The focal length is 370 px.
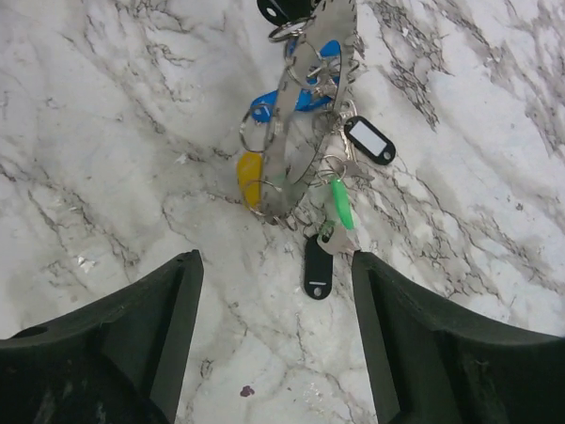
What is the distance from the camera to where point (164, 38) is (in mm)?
280

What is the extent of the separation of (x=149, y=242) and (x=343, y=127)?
172 mm

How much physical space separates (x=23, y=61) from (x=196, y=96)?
119 mm

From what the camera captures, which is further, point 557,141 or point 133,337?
point 557,141

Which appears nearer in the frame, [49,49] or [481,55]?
[49,49]

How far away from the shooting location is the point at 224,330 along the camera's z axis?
0.855 ft

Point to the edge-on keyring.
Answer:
(326,99)

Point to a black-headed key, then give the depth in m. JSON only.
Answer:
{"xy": [316, 268], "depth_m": 0.274}

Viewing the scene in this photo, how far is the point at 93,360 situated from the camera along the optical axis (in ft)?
0.23

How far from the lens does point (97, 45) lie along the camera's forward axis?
0.885 feet

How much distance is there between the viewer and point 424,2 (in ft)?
1.08

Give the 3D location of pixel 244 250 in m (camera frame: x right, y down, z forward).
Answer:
(-0.027, 0.028, 0.271)

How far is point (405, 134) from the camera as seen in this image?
1.012 feet

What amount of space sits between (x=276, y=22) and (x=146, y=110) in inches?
4.95

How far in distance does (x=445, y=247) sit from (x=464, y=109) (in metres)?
0.13

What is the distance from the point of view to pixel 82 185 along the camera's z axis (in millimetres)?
255

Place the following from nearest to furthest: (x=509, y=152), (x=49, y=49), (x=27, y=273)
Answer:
(x=27, y=273) < (x=49, y=49) < (x=509, y=152)

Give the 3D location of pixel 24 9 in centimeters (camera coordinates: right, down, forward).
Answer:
(-18.3, -14.4, 26.4)

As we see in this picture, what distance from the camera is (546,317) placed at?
1.025ft
